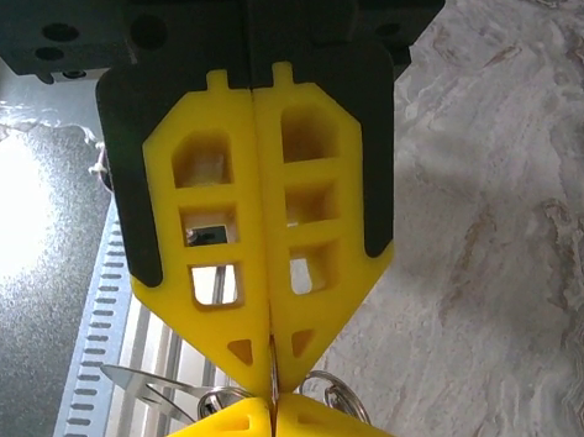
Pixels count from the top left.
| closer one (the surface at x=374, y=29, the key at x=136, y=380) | the surface at x=374, y=29 |
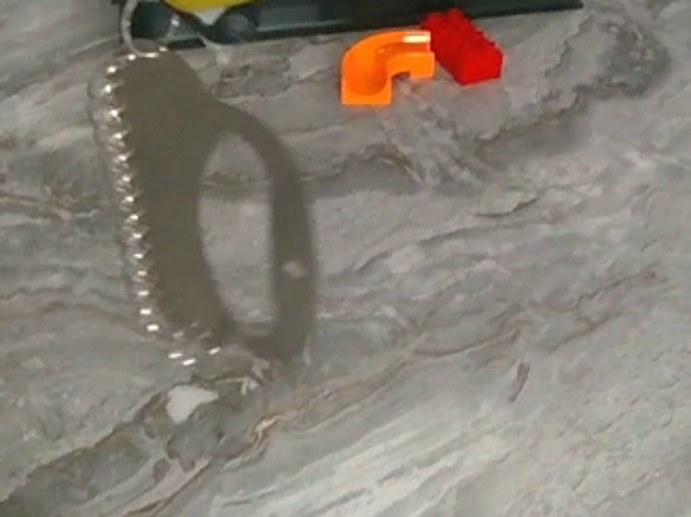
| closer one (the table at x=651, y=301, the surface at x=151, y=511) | the surface at x=151, y=511 |
